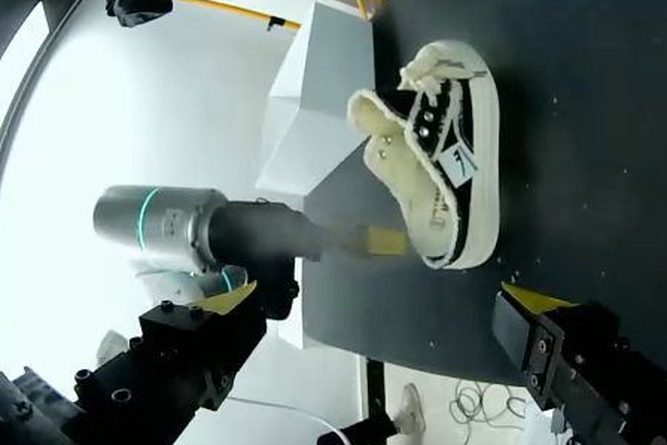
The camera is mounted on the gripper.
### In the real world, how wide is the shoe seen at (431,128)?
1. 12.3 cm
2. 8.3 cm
1.

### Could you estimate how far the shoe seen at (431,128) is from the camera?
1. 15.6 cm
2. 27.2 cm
2.

